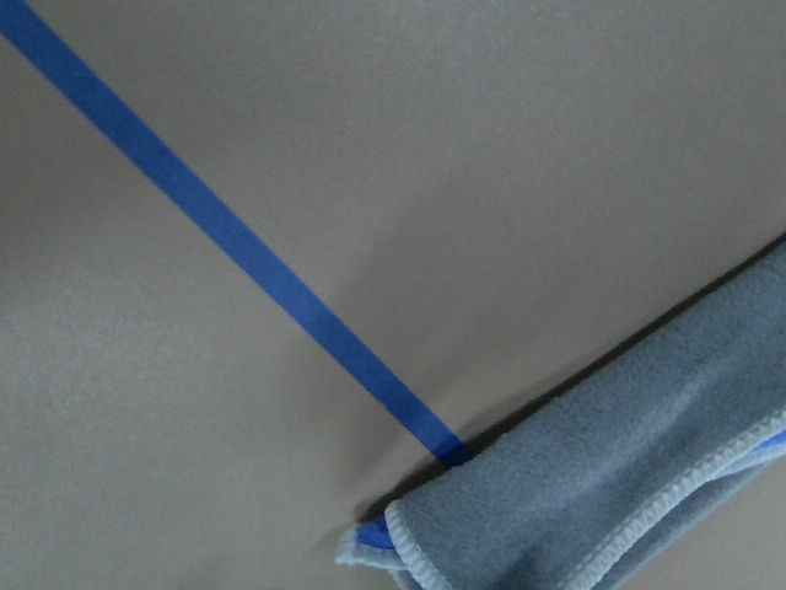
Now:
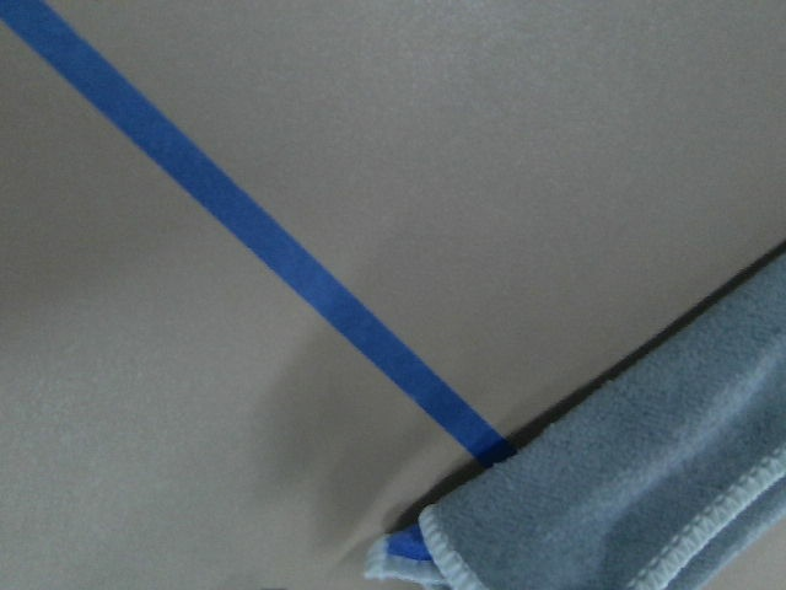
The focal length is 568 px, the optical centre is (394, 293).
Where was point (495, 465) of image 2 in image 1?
[453, 468]
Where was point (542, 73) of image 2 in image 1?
[507, 124]
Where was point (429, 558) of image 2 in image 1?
[392, 548]
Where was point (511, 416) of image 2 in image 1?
[470, 423]
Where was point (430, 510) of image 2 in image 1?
[395, 505]
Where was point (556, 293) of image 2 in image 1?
[514, 316]
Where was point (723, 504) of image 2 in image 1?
[651, 508]
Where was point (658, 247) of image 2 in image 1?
[606, 280]
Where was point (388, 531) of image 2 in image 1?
[358, 521]
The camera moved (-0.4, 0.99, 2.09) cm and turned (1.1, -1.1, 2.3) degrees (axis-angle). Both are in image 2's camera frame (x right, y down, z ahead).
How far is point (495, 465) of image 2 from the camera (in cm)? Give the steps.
In image 1: (453, 468)
Lens distortion: small
With the camera's turn undone = (453, 468) rotated by (-1.1, 1.1, -2.3) degrees = (472, 478)
Shift in x = 472 − 495 = -23 px
Pixels from centre = 472 − 394 = 78 px
Depth = (focal length × move right − pixels from centre × move ahead) ÷ shift = (568 × (-0.4) − 78 × 2.09) ÷ (-23) = (-227.2 − 163.02) ÷ (-23) = -390.22 ÷ (-23) = 17.0 cm
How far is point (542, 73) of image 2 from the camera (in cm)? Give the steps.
In image 1: (507, 124)
Lens distortion: small
With the camera's turn undone = (507, 124) rotated by (-1.1, 1.1, -2.3) degrees = (511, 131)
Shift in y = 131 − 73 = 58 px
Pixels from centre = 131 − 293 = -162 px
Depth = (focal length × move down − pixels from centre × move ahead) ÷ shift = (568 × 0.99 − (-162) × 2.09) ÷ 58 = (562.32 − (-338.58)) ÷ 58 = 900.9 ÷ 58 = 15.5 cm
